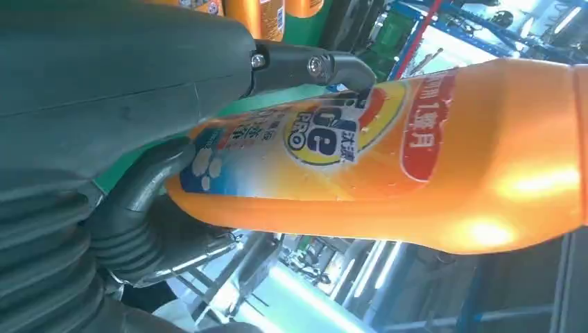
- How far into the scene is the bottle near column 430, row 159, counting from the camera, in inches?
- 4.7 inches
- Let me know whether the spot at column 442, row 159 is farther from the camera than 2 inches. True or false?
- true
